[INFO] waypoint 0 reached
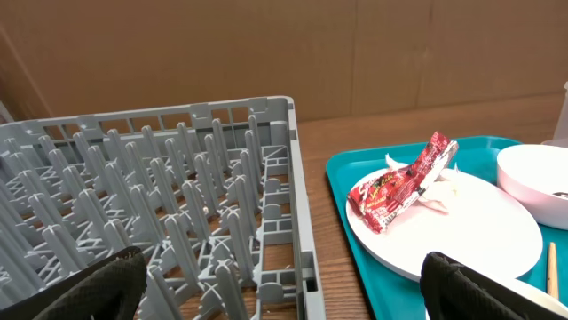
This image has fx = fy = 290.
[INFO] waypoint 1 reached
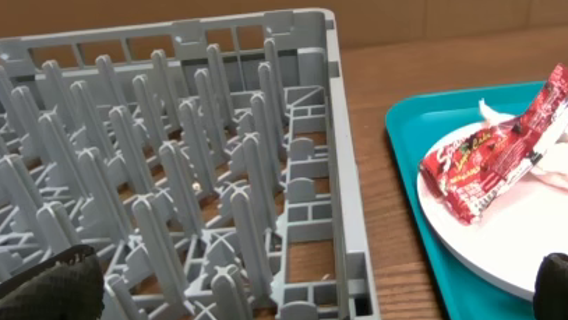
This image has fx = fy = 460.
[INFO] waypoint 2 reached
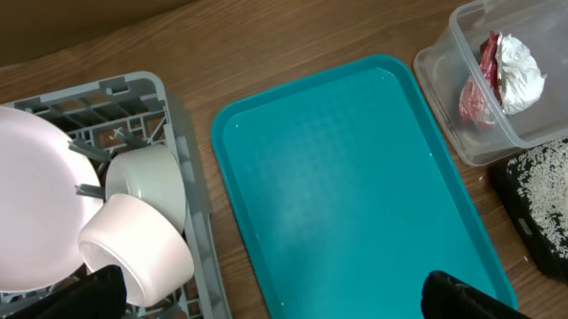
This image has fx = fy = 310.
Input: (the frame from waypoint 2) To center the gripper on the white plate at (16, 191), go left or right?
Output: left
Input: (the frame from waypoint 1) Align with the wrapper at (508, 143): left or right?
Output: right
